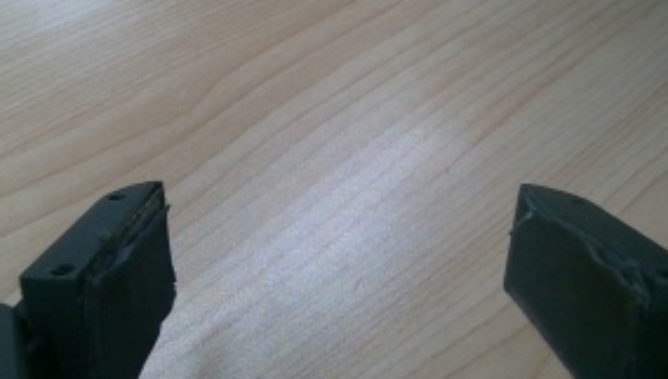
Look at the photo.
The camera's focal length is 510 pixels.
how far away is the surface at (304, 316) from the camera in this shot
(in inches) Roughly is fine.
6 in.
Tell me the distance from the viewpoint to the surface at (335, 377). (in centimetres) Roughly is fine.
13 cm.
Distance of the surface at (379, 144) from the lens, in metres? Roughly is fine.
0.17 m.
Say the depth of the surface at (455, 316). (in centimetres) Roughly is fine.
14 cm.
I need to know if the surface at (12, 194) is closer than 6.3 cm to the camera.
Nope.
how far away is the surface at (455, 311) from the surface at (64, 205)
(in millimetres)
119 mm.
